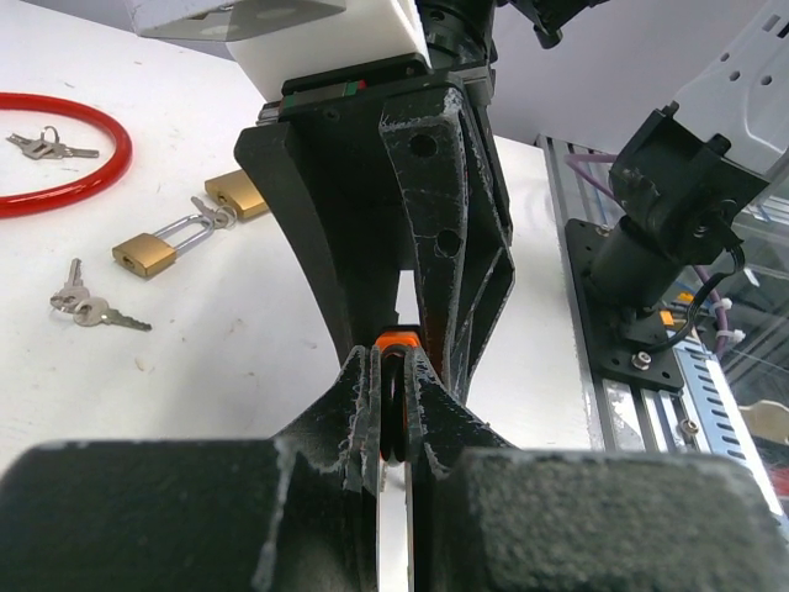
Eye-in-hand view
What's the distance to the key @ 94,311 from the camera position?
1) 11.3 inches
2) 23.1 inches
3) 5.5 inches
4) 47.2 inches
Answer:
1) 11.3 inches
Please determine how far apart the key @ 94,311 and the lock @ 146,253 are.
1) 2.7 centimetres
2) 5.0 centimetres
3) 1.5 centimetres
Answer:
2) 5.0 centimetres
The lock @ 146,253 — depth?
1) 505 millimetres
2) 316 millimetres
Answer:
2) 316 millimetres
